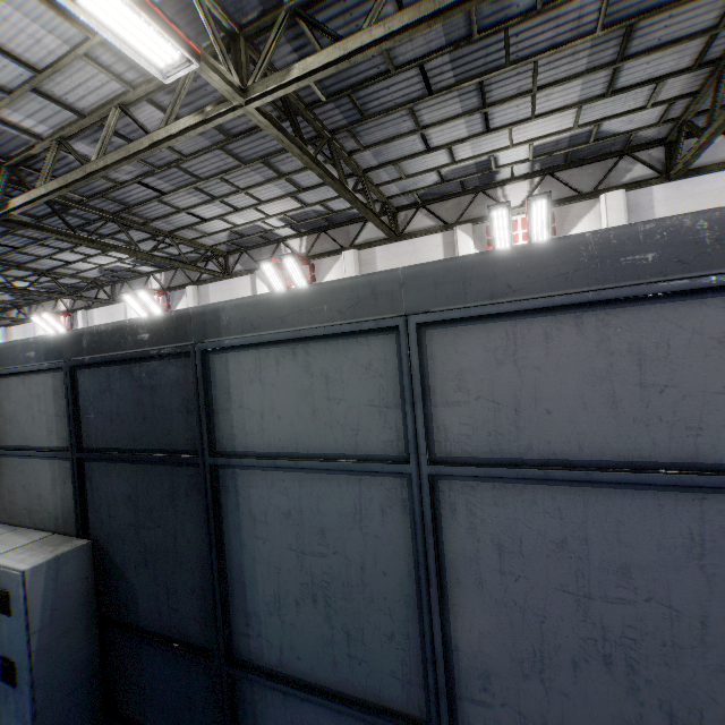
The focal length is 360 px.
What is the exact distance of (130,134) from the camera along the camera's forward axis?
304 inches

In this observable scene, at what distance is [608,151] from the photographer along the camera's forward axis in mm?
9992

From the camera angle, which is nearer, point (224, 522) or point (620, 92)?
point (224, 522)

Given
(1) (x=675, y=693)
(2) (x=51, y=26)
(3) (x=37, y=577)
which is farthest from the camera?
(2) (x=51, y=26)

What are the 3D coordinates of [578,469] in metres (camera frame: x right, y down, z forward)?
(1.27, 0.63, 2.13)

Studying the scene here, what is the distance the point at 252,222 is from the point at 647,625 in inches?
531

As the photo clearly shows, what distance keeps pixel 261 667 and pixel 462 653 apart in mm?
1852

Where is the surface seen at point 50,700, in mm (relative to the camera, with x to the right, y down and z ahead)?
(-3060, 3316, 3555)

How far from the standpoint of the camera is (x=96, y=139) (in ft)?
25.6

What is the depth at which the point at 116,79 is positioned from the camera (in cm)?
623

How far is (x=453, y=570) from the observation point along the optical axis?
8.13 ft

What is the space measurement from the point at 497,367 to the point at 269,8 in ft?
20.9

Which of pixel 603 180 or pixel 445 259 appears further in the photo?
pixel 603 180

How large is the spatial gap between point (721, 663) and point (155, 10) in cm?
699

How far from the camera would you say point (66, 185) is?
7.36 metres

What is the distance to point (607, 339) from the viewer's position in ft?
6.84

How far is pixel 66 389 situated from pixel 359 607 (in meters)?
3.91

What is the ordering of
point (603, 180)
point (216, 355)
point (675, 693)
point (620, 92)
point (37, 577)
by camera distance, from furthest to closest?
point (603, 180), point (620, 92), point (37, 577), point (216, 355), point (675, 693)

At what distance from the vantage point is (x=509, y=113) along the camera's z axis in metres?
8.08

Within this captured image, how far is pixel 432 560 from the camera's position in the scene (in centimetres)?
248

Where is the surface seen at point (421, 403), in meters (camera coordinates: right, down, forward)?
(0.41, 0.28, 2.48)

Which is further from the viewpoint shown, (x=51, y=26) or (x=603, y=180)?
(x=603, y=180)

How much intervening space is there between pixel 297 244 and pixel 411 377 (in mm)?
12925
